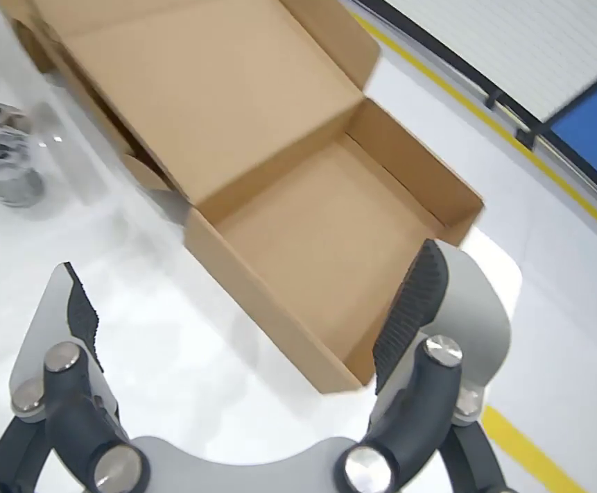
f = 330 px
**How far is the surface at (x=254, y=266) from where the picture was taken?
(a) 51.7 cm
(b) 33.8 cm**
b

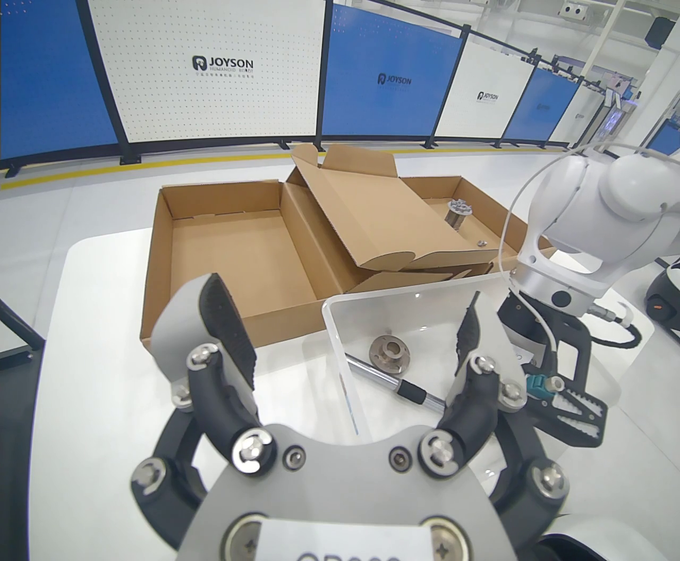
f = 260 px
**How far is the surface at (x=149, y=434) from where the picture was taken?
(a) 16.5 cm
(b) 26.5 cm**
b

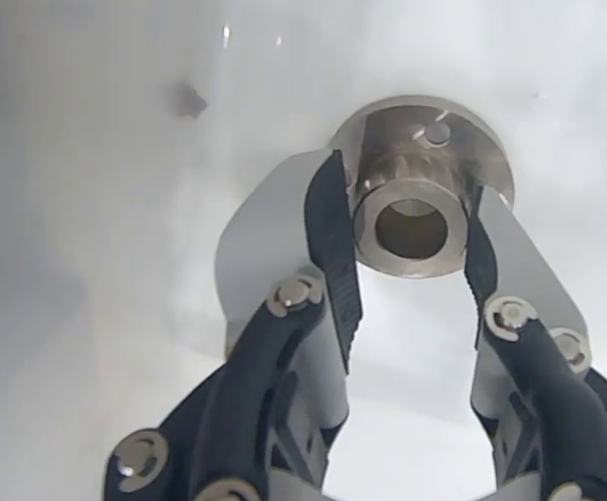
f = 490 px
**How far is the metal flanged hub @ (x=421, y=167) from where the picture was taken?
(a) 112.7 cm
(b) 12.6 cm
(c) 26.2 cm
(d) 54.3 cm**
b

